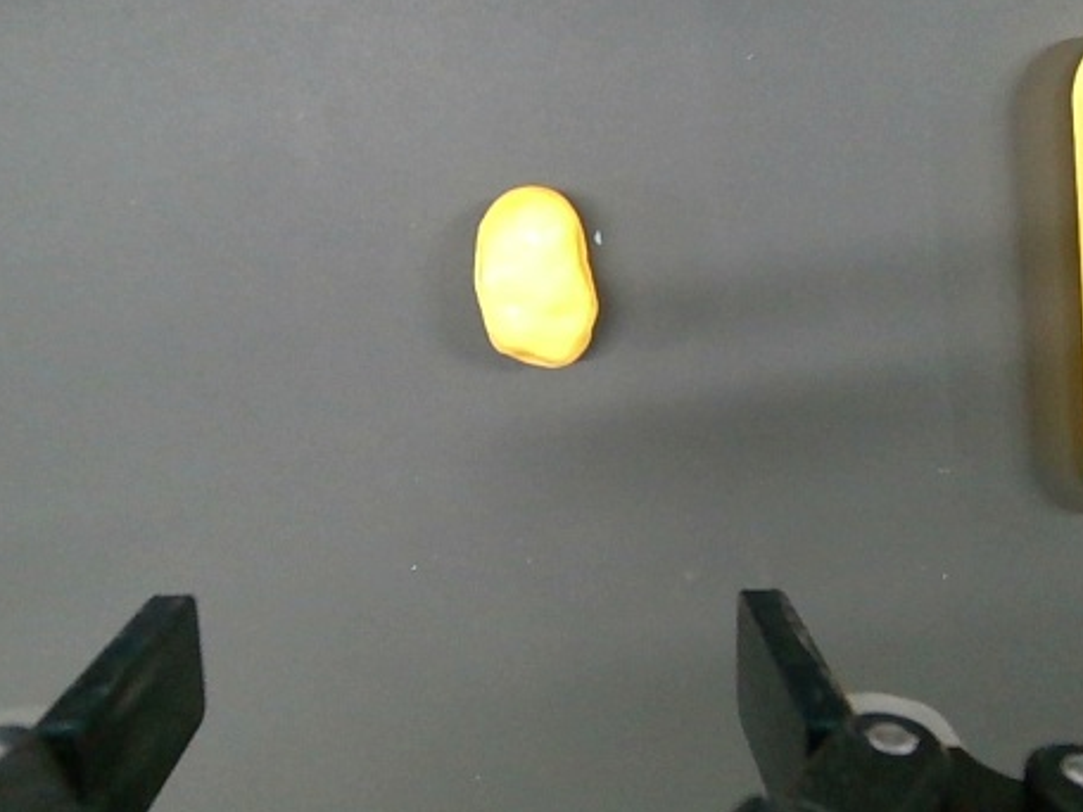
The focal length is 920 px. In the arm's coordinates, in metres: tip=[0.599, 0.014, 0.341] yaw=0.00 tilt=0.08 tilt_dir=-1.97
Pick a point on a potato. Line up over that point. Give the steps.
Potato: at (537, 274)
Going straight down, the gripper lands at: (527, 333)
Error right in the image ~ 0.006 m
Error up in the image ~ 0.030 m
Image right, in the arm's axes = (cos(yaw), sin(yaw)) = (cos(0.00), sin(0.00)) = (1.000, 0.000)
Image up, in the arm's axes = (-sin(yaw), cos(yaw)) = (0.000, 1.000)
Move = error right * image right + error up * image up = 0.006 * (1.000, 0.000) + 0.030 * (0.000, 1.000) = (0.006, 0.030) m
Goal = tip + move = (0.599, 0.014) + (0.006, 0.030) = (0.605, 0.044) m
Length of the move = sqrt(0.006**2 + 0.030**2) = 0.031 m
Lined up already (within 0.02 m)? 0.031 >= 0.02, so no
